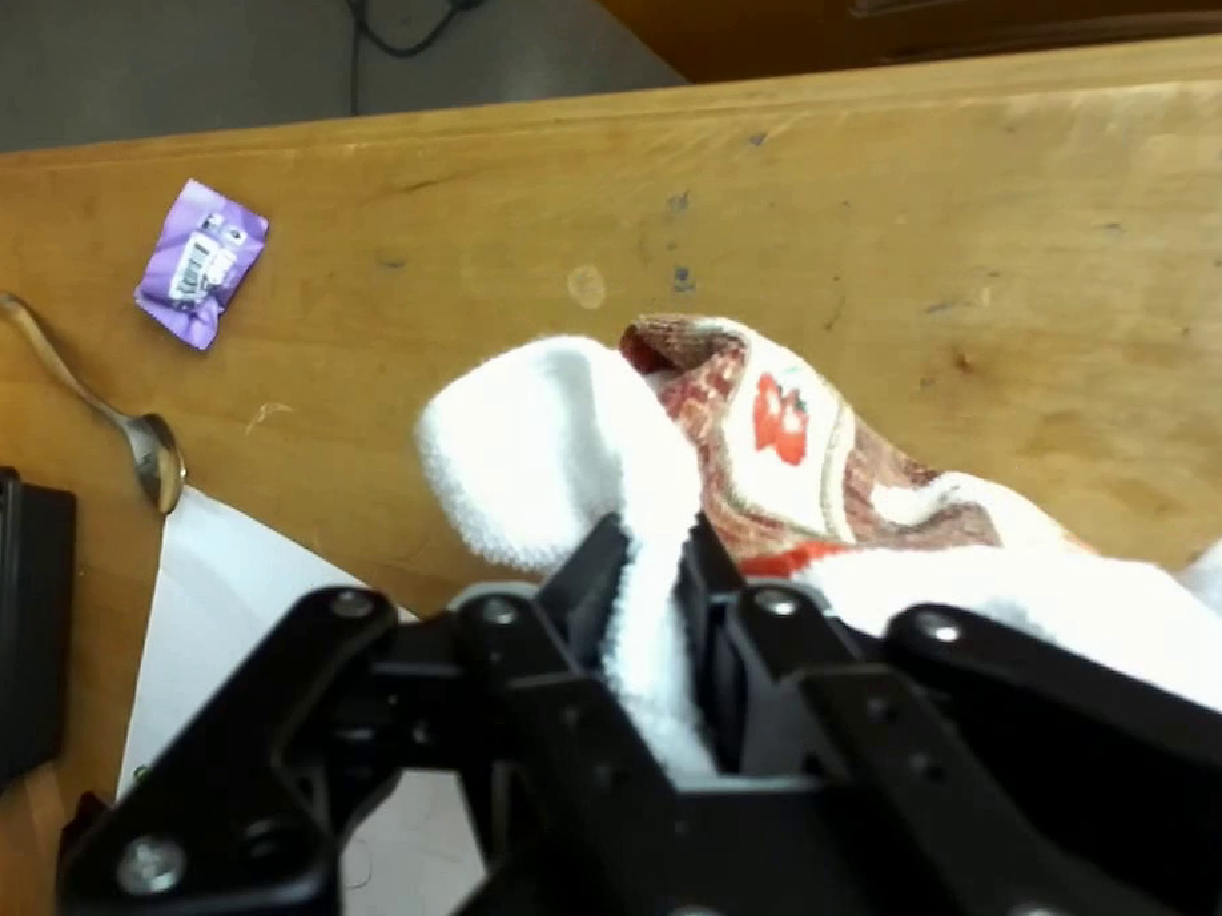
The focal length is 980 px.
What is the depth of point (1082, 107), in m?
0.262
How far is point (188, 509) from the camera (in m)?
0.490
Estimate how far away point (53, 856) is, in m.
0.562
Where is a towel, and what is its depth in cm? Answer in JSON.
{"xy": [530, 449], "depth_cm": 16.8}
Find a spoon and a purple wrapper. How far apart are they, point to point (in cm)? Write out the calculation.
Spoon: at (149, 456), depth ≈ 48.9 cm
Purple wrapper: at (203, 265), depth ≈ 44.9 cm
Difference in the image plane ≈ 9.6 cm
Depth difference = 48.9 - 44.9 = 4.0 cm
Distance = √(difference in the image plane² + depth difference²) = √(9.6² + 4.0²) = 10.4 cm
